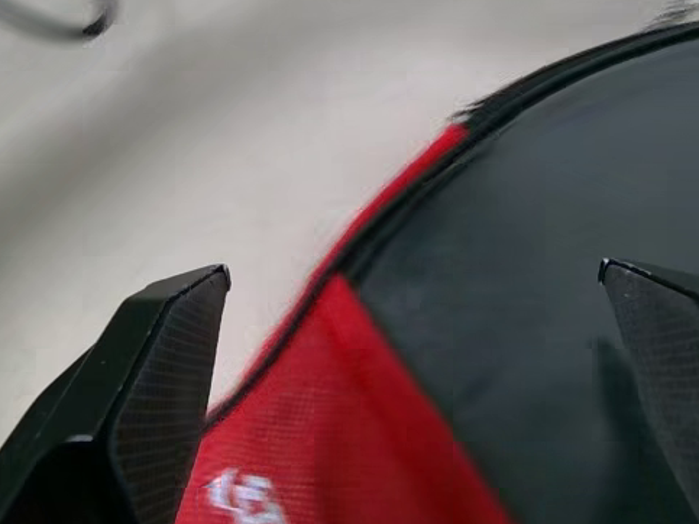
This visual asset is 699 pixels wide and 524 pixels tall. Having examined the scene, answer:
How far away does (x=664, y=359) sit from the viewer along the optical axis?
86 mm

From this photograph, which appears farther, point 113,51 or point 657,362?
point 113,51

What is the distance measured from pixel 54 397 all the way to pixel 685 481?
83 millimetres

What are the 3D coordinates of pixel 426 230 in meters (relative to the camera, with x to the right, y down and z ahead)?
(0.021, -0.008, 0.153)

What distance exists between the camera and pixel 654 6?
0.661 feet

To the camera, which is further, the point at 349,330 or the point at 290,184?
the point at 290,184

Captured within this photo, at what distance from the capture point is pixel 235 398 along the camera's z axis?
0.468 ft

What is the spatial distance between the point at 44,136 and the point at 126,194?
2.75 inches

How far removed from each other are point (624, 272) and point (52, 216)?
204mm

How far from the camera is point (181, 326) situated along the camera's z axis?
81 mm

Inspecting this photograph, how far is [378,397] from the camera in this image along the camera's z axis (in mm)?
131

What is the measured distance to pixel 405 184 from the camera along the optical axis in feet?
0.539

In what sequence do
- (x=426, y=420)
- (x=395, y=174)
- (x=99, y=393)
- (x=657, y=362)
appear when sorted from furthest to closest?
(x=395, y=174) > (x=426, y=420) > (x=657, y=362) > (x=99, y=393)

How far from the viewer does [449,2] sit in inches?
9.20

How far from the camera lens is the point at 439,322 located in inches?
5.44

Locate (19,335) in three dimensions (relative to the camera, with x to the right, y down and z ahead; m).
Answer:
(-0.111, 0.024, 0.191)

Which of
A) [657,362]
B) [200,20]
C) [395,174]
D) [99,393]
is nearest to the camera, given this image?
[99,393]

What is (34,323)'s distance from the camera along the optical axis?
0.629 feet

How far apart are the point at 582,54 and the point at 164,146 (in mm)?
160

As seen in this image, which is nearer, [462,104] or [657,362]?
[657,362]

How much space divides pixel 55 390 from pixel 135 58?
0.240 m

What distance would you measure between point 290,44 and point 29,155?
125 mm

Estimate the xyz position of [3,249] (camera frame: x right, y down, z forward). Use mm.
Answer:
(-133, -5, 217)
